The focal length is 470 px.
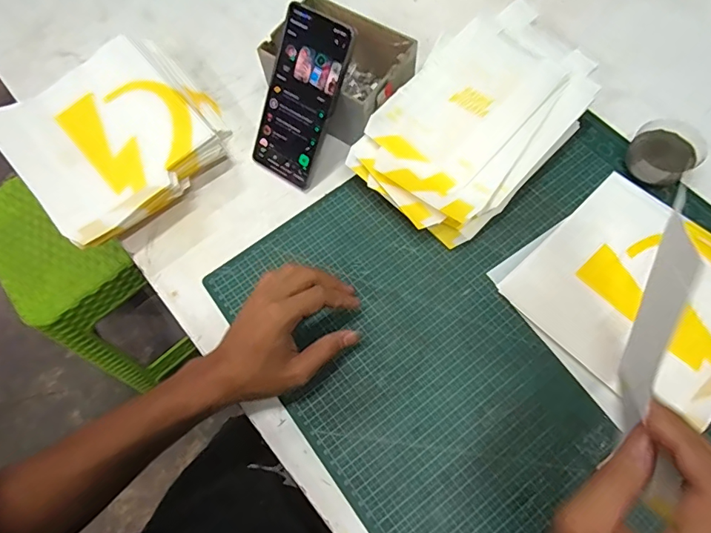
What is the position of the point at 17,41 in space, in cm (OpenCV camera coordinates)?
(-49.2, -32.8, 68.0)

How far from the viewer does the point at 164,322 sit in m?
1.18

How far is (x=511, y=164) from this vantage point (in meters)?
0.46

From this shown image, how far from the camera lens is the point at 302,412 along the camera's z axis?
419 mm

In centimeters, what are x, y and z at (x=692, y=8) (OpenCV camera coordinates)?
(41.2, -31.5, 58.6)

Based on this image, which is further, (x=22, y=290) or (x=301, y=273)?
(x=22, y=290)

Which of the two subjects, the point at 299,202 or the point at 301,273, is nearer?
the point at 301,273

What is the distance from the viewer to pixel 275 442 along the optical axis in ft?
1.36

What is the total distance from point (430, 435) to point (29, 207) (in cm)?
75.5

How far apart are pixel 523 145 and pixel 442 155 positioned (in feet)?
0.26

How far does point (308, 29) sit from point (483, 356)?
13.53 inches

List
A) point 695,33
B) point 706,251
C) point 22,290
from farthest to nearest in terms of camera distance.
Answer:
point 22,290 > point 695,33 > point 706,251

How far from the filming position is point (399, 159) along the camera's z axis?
0.46 m

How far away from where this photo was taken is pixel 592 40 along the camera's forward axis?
56.8 centimetres

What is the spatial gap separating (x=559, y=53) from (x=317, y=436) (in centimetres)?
45.4

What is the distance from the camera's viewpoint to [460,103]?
0.48m

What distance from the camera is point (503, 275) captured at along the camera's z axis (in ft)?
1.50

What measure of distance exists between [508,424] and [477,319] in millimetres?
95

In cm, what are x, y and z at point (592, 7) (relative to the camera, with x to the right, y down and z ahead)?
(29.2, -32.1, 59.0)

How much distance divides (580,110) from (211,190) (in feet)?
1.30

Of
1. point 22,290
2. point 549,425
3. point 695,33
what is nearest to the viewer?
point 549,425

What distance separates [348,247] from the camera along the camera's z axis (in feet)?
1.58

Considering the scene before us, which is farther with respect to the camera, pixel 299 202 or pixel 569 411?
pixel 299 202
